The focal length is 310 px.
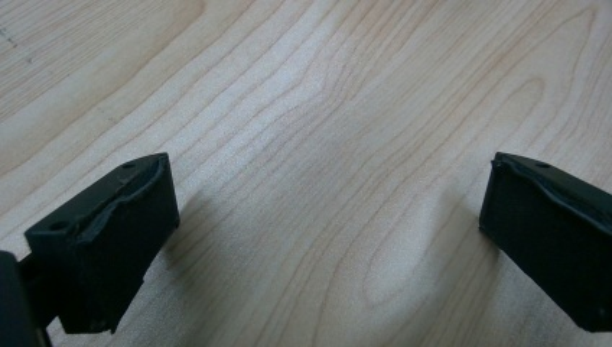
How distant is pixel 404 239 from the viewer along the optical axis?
0.310 feet

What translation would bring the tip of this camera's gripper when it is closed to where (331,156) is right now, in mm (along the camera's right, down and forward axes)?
(-2, -8, -7)

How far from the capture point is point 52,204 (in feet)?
0.320

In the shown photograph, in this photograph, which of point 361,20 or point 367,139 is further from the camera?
point 361,20

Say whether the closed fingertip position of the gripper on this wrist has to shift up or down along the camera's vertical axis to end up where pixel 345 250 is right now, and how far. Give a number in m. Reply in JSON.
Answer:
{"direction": "down", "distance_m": 0.021}

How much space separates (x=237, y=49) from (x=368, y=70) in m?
0.051

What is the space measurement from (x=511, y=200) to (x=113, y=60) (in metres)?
0.139

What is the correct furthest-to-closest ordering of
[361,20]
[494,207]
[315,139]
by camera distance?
1. [361,20]
2. [315,139]
3. [494,207]

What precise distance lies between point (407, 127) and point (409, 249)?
0.042 meters

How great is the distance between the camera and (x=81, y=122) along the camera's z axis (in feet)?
0.356

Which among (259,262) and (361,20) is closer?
(259,262)

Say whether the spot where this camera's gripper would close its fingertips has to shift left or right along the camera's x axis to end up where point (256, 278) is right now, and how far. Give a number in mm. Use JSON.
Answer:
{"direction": "left", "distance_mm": 24}

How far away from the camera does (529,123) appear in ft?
0.360

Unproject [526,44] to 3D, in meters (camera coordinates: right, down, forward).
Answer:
(0.088, -0.052, 0.124)

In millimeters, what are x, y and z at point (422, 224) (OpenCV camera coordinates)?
(36, 16, 96)

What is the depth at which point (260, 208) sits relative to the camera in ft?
0.320

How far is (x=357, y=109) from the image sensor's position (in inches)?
4.38

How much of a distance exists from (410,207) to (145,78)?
104mm

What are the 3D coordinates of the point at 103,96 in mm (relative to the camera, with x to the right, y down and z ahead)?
(-73, -28, 113)

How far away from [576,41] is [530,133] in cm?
5.2

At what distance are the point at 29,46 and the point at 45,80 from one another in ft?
0.062

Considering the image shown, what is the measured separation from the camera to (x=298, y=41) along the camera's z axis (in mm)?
123

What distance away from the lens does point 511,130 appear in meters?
0.109

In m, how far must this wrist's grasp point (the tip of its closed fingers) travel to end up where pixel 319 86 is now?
0.035

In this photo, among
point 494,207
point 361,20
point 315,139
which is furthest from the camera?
point 361,20

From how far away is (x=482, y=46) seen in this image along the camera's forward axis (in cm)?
12.3
